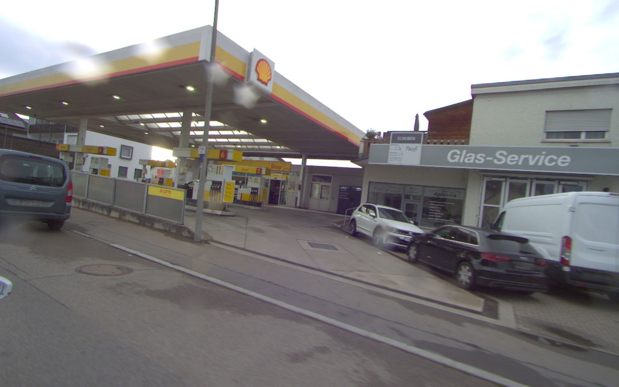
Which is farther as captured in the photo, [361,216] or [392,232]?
[361,216]

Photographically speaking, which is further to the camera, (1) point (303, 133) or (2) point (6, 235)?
(1) point (303, 133)

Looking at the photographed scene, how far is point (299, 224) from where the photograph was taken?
16.1 metres

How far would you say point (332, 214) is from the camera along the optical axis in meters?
24.0

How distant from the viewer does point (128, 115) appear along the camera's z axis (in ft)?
63.7

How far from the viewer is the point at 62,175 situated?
26.1ft

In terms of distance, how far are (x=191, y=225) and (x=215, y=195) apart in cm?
410

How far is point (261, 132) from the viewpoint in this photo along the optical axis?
66.5 feet

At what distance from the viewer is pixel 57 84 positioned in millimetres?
14482

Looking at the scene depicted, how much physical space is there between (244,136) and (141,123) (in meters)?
7.14

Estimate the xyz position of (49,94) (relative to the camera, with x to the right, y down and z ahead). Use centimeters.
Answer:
(-1397, -553, 1698)

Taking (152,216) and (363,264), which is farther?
(152,216)

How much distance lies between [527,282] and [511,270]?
0.40 m

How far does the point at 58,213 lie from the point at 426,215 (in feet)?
54.6

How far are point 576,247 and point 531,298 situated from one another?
1483 millimetres

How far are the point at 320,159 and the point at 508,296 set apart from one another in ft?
71.2

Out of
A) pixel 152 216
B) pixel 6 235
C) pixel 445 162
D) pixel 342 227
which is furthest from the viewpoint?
pixel 342 227

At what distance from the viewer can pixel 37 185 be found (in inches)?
292

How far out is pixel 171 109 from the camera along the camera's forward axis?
1674 centimetres

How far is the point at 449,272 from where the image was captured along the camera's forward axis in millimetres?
8077

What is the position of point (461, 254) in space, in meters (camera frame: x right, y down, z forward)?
(3.62, 1.20, 7.65)

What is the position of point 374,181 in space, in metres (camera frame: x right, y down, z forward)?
(3.51, -1.08, 17.49)

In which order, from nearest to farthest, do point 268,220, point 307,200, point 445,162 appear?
point 445,162 < point 268,220 < point 307,200
